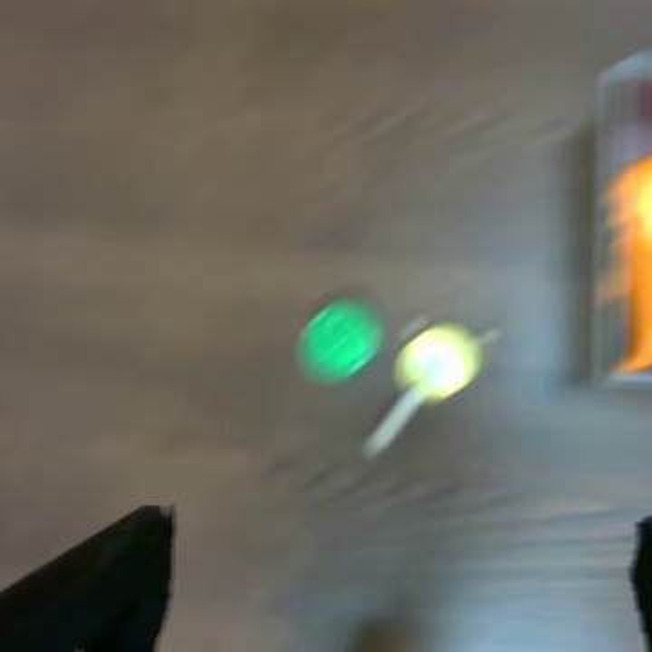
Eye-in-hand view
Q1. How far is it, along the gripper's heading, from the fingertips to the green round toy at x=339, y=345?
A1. 30.9 cm

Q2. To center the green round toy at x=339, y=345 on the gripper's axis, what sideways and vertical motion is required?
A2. left by 5.0 cm; down by 12.8 cm

